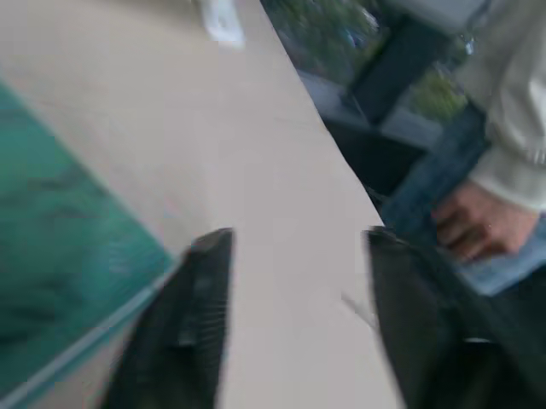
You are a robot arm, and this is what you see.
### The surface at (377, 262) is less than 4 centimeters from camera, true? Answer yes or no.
no

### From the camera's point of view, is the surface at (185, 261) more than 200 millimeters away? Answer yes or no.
no

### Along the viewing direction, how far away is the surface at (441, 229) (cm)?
It's 48.3 centimeters away.

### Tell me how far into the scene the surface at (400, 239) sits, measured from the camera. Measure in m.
It's about 0.086 meters away.

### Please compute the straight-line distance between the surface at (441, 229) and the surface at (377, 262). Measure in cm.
Just about 44.9 centimeters.

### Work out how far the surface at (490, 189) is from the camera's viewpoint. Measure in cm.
It's about 43.5 centimeters away.

